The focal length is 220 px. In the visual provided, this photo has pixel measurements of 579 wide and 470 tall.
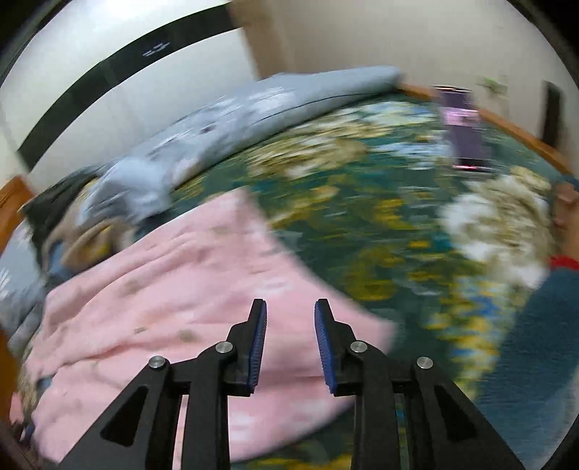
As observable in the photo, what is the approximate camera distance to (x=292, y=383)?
165 mm

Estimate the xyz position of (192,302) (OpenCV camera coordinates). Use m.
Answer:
(-0.107, 0.059, 0.226)

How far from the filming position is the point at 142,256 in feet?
0.982

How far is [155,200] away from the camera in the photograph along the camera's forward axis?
377 mm

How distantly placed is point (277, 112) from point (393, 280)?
1.565ft

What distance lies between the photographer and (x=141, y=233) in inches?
15.79

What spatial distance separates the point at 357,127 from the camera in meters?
0.423

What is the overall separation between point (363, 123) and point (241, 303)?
45.9 cm

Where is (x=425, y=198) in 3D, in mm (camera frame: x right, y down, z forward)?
(184, -68, 252)

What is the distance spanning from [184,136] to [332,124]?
0.420 m

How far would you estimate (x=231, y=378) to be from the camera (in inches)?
2.56

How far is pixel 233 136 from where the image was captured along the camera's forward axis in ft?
1.528

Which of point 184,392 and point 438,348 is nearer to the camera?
point 184,392

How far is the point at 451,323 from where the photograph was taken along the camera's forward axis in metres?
0.158

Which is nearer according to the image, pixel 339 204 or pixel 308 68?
pixel 339 204

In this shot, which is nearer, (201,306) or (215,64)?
(201,306)

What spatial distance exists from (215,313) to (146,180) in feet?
1.141
